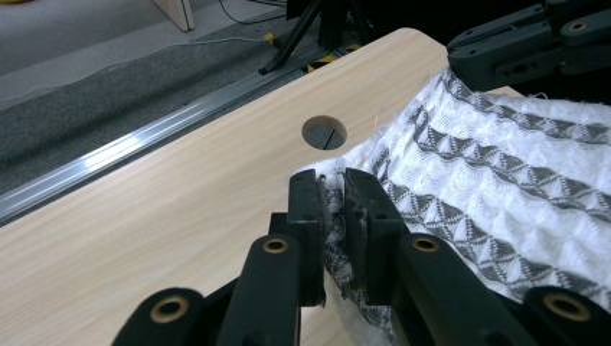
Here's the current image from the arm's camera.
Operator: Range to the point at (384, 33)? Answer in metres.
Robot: 1.260 metres
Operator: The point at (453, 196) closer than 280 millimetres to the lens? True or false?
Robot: True
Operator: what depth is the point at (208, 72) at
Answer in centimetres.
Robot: 131.0 centimetres
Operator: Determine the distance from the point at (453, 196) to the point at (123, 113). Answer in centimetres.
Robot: 129.5 centimetres
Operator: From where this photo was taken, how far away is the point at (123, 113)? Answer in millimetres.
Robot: 1159 millimetres
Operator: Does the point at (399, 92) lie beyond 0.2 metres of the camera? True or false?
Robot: True
